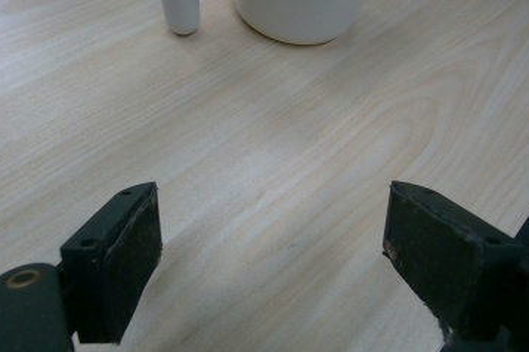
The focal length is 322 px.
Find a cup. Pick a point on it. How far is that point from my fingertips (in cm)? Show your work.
Where the fingertips would meet: pixel (275, 199), depth ≈ 11.4 cm
Cup: pixel (297, 18), depth ≈ 15.7 cm
Ahead = object depth - fingertip depth = 15.7 - 11.4 = 4.3 cm
Right of the fingertips ≈ 1.5 cm
Down from the fingertips ≈ -8.6 cm
Straight-line distance = sqrt(ahead^2 + right^2 + down^2) = sqrt(4.3^2 + 1.5^2 + (-8.6)^2) = 9.7 cm
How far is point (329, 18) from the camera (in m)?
0.158
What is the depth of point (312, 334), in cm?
10.7
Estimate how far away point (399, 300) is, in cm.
11.5
